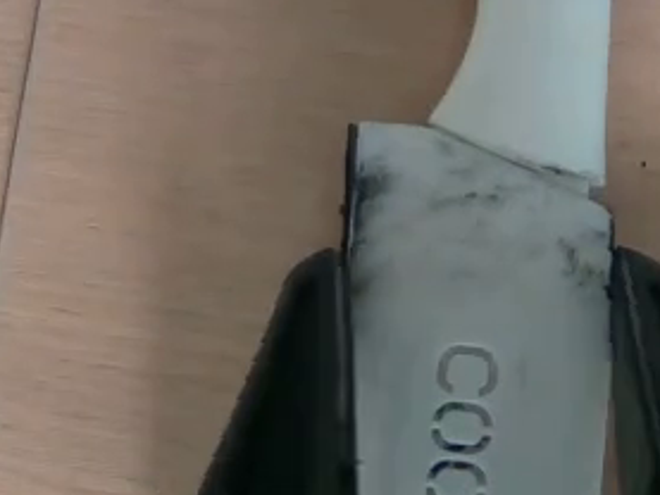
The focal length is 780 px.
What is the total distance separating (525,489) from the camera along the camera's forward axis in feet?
0.40

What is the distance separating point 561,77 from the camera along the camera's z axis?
0.446ft

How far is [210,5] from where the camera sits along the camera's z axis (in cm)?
17.4

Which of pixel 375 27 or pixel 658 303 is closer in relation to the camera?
pixel 658 303

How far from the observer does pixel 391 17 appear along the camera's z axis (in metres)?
0.17

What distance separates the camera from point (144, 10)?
0.17 metres

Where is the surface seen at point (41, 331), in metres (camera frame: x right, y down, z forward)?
(-0.057, 0.017, 0.161)

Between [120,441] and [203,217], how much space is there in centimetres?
4.7

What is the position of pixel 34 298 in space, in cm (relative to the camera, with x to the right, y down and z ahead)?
(-5.8, 1.1, 16.3)

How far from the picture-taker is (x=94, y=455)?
6.11 inches

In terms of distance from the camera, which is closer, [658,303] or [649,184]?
[658,303]

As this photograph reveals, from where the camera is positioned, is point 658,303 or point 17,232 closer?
point 658,303

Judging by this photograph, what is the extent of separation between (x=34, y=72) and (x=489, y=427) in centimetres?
12.0

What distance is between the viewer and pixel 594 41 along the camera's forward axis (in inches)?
5.49

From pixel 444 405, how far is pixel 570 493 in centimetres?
2.5

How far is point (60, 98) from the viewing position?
0.17 m

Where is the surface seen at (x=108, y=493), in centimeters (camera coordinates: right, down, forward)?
(-4.2, 4.8, 15.3)

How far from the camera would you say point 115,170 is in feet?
0.55

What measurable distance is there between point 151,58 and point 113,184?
0.093 ft

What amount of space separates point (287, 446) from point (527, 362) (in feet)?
0.16

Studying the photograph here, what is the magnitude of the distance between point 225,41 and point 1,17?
4.8 centimetres
